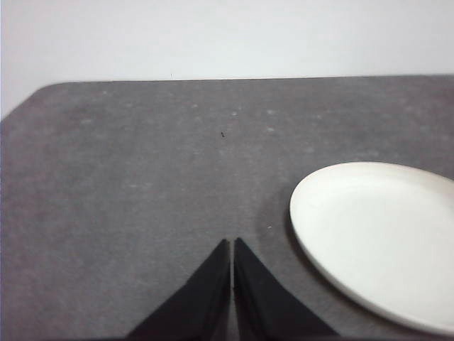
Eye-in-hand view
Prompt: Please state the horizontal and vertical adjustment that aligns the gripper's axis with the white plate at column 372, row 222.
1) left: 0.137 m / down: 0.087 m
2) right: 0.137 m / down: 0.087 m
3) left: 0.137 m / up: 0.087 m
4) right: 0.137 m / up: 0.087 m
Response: 2

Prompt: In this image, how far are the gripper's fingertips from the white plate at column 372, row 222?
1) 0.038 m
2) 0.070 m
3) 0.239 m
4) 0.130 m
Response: 3

